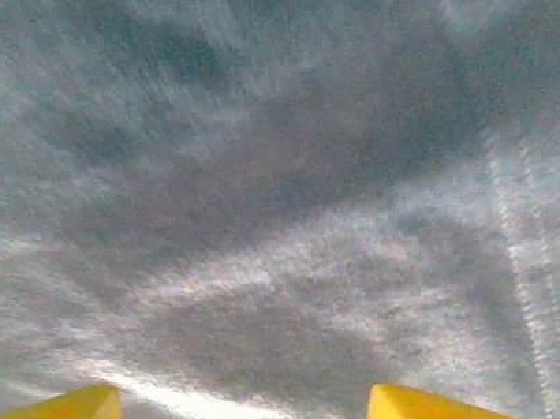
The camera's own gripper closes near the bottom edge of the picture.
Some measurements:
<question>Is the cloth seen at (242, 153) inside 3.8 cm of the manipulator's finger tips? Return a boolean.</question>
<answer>False</answer>
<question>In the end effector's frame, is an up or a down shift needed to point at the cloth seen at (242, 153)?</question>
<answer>Up</answer>
